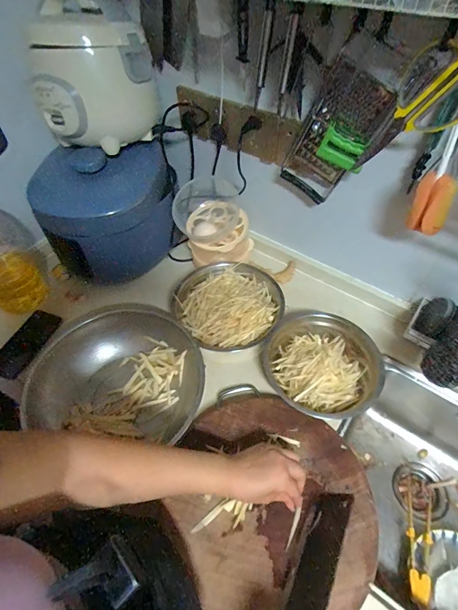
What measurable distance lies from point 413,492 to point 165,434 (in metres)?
0.574

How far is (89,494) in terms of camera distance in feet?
1.220

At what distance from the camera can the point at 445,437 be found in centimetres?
76.4

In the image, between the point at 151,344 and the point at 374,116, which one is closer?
the point at 374,116

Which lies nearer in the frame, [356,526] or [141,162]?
[356,526]

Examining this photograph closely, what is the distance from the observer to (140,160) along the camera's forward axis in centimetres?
70.9

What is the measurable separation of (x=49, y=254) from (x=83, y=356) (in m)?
0.294

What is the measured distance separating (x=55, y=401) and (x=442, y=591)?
0.776m

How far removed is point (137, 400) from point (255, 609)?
36.7 cm

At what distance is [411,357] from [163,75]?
2.509ft

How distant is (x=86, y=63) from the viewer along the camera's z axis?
0.617 meters

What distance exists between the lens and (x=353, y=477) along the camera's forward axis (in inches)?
20.37

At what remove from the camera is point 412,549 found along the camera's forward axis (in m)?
0.629

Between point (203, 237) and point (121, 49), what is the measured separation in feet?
1.190

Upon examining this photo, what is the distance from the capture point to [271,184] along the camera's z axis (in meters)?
0.717

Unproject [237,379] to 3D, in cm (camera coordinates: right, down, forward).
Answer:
(1.8, 15.2, 67.6)

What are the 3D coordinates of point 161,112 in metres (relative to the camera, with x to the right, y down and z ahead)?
(-0.152, -0.435, 0.753)

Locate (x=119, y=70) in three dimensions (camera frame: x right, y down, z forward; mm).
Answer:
(-214, -458, 652)

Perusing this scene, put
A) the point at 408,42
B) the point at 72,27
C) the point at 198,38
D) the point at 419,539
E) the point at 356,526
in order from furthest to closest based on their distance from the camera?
1. the point at 72,27
2. the point at 419,539
3. the point at 198,38
4. the point at 356,526
5. the point at 408,42

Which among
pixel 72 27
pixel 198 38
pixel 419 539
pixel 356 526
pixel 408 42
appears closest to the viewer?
pixel 408 42

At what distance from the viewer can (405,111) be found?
44.7 cm

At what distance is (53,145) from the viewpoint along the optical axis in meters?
0.727

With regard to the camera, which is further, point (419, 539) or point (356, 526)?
point (419, 539)
